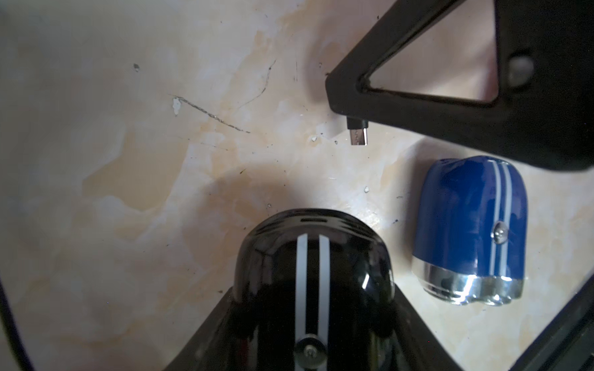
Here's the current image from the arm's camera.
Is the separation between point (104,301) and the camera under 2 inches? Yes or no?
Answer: no
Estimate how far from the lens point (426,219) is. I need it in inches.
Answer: 4.6 inches
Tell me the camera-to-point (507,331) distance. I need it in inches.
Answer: 5.9 inches
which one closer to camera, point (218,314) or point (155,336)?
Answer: point (218,314)
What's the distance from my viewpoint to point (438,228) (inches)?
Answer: 4.3 inches
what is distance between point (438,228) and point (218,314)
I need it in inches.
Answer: 4.1 inches
